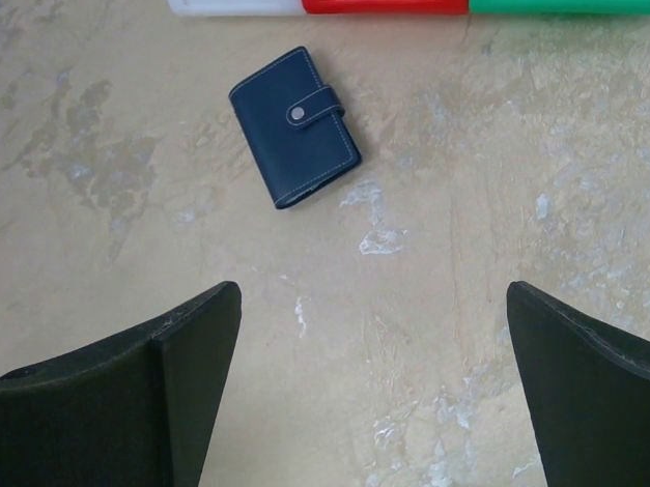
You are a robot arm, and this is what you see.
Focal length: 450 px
How far in front of the end effector tip, along its axis, is the wallet? -> 0.21 meters
To center the gripper on the wallet, go left or right? -> Left
